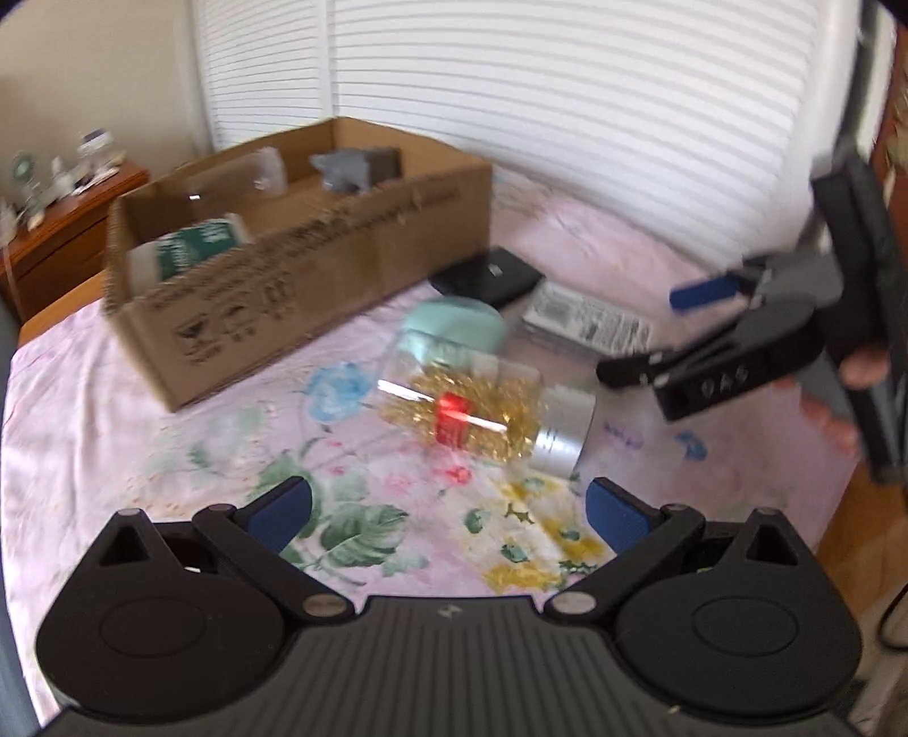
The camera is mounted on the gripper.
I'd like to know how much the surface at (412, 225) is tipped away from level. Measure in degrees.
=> 89
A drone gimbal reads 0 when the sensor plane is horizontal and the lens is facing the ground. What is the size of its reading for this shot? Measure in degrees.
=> 42
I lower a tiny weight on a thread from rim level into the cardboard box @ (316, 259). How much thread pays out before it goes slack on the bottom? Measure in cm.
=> 6.5
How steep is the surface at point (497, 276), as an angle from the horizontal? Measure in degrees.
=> 1
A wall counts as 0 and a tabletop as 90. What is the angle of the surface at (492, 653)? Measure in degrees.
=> 51
